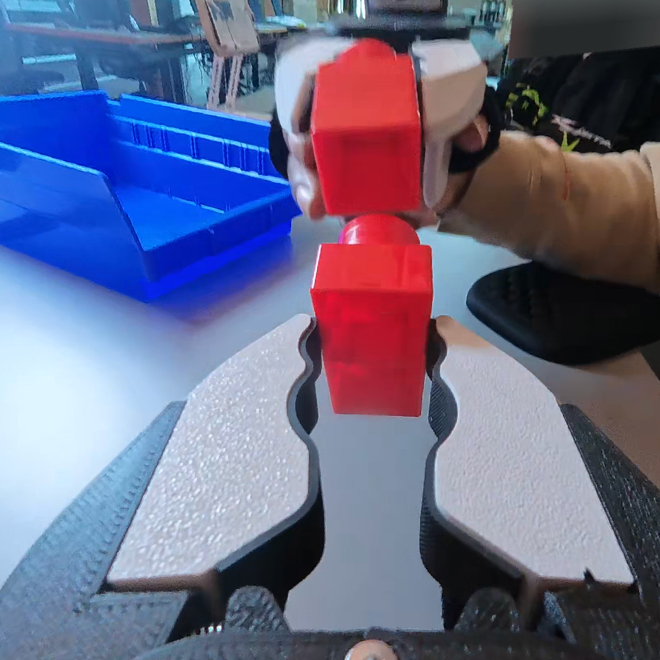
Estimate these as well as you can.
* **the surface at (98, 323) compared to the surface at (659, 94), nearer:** the surface at (98, 323)
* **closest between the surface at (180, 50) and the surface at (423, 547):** the surface at (423, 547)
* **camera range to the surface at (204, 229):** 381 mm
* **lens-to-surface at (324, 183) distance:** 146 mm
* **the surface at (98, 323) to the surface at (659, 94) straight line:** 1038 mm
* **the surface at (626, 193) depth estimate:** 350 mm
